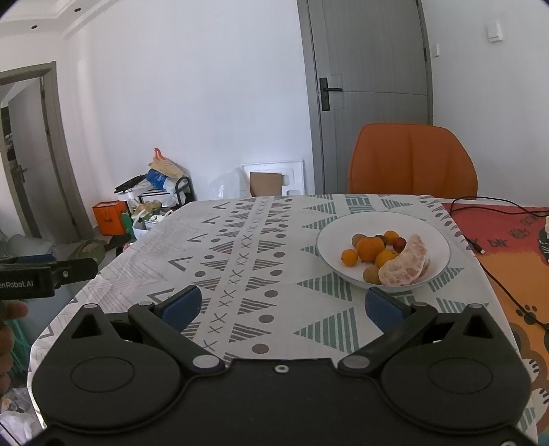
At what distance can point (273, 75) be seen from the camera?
60.77 inches

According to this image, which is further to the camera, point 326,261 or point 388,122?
point 388,122

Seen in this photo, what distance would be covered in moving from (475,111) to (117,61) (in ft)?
8.892

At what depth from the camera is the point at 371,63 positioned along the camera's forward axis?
1.381 meters

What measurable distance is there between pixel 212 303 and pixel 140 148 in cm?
214.8

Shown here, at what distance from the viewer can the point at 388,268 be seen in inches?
12.07

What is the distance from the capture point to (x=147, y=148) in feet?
6.386

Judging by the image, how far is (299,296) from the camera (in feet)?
1.084

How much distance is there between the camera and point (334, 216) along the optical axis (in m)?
0.517

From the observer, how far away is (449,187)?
735 mm

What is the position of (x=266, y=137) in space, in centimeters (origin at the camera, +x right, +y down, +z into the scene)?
(-10.8, -64.0, 176.0)

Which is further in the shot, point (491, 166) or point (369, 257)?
point (491, 166)

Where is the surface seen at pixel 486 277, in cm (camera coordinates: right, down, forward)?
(29.5, 7.2, 27.9)

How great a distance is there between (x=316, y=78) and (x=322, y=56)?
166 mm

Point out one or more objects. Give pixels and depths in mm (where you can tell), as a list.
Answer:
- white bowl (383,220): 433 mm
- closed grey door (374,89): 1461 mm
- patterned tablecloth (240,240): 466 mm
- black cable (494,278)
- orange chair (412,161): 794 mm

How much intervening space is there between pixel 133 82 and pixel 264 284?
225.8 centimetres

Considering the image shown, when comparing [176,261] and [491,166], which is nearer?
[176,261]

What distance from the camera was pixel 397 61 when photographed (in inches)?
52.47
